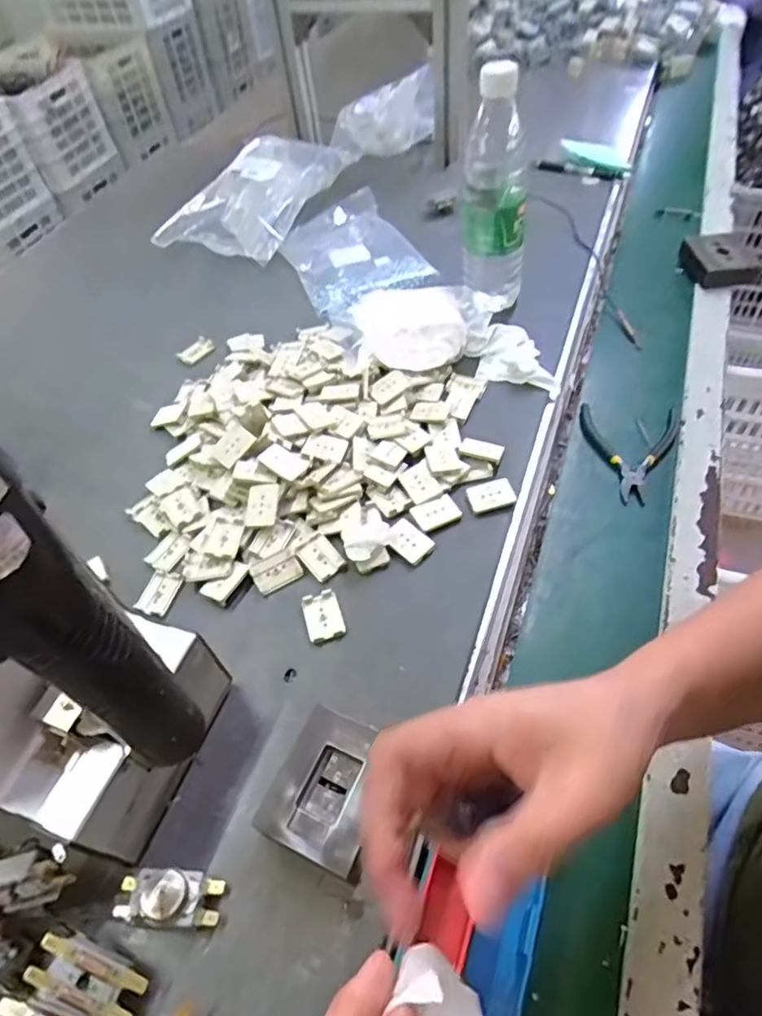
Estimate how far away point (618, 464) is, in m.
0.58
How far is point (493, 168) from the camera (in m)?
0.57
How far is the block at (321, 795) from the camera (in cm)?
37.6
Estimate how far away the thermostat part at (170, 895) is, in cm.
34.7
